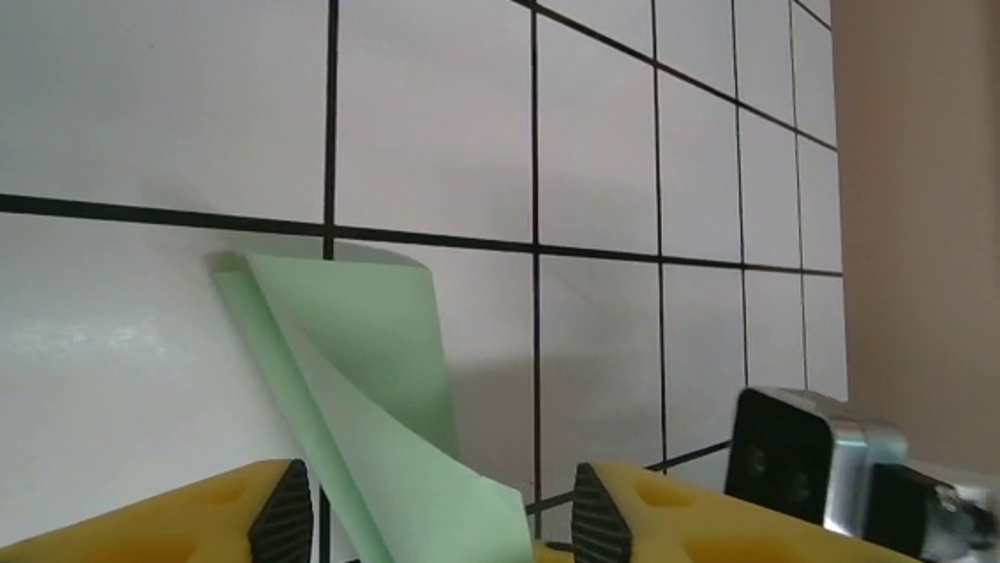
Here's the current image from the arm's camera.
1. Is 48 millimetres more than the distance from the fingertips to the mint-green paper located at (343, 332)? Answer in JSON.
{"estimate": false}
